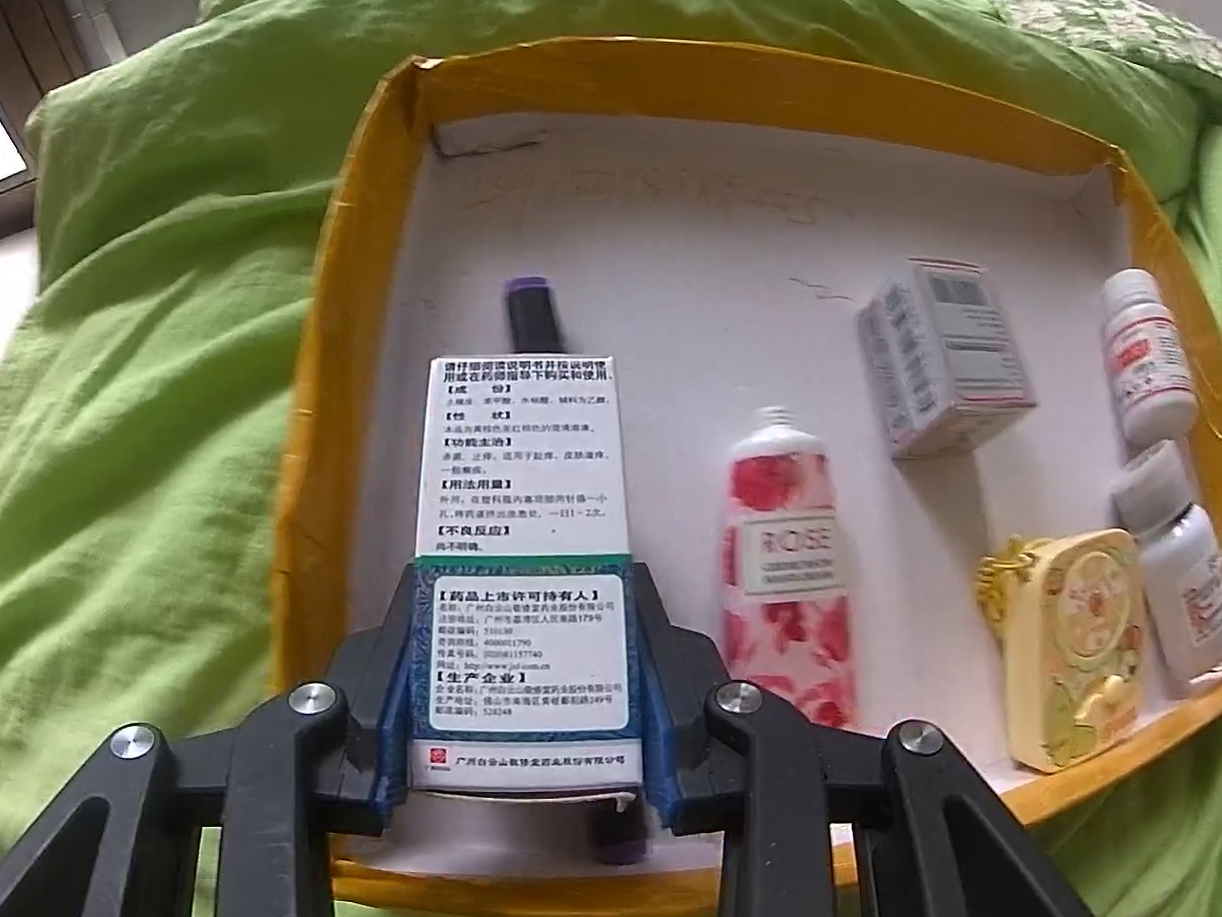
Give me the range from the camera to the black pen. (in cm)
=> 15.9 cm
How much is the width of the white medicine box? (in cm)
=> 3.3 cm
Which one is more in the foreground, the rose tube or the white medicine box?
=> the white medicine box
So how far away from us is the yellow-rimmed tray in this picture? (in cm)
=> 12.8 cm
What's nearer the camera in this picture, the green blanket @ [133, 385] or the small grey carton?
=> the small grey carton
